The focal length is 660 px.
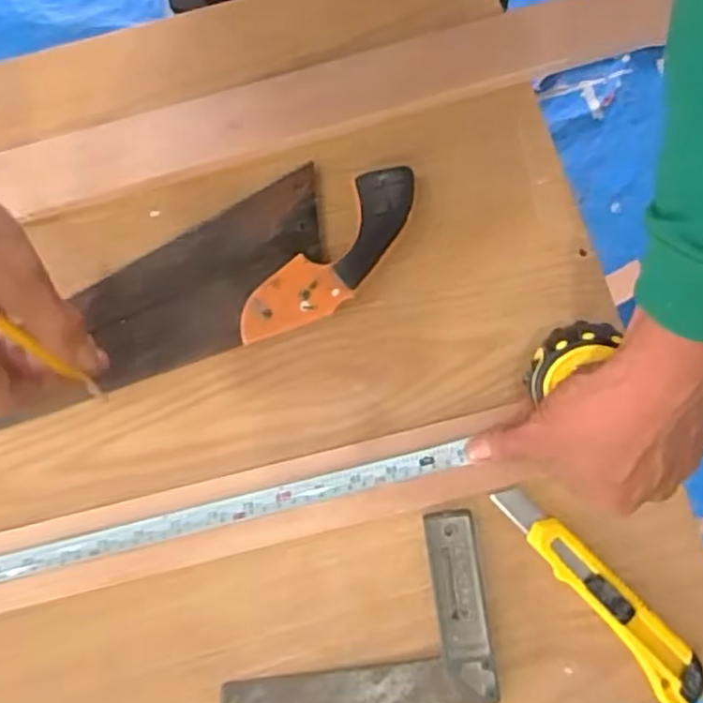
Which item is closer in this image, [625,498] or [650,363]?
[650,363]

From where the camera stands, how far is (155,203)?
20.24 inches

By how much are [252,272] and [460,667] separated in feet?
1.02

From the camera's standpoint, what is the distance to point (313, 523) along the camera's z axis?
0.47 meters

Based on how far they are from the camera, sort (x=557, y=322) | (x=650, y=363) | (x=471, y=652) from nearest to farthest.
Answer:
(x=650, y=363) < (x=471, y=652) < (x=557, y=322)

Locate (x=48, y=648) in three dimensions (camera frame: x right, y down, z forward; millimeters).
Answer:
(-208, 203, 456)

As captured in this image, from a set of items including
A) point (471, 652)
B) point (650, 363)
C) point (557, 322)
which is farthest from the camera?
point (557, 322)

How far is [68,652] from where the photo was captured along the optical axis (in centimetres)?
45.7

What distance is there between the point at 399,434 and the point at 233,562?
0.481ft

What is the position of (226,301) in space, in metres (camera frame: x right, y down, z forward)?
(-0.094, -0.038, 0.496)

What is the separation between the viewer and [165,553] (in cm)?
45.7

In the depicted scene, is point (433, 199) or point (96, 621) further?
point (433, 199)

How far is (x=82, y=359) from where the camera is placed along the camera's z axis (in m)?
0.39

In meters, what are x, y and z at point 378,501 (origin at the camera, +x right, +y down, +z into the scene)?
(0.019, 0.105, 0.470)

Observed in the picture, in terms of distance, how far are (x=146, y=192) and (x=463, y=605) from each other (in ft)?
1.26

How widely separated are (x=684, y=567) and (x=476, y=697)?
6.72 inches

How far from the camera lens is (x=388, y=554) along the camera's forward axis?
46.8cm

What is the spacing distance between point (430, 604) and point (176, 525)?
183 millimetres

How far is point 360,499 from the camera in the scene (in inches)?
18.48

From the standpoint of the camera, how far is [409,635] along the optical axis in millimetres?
460

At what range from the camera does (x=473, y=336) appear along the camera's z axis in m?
0.50

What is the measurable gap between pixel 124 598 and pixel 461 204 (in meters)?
0.38

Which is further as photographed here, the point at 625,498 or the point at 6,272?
the point at 625,498
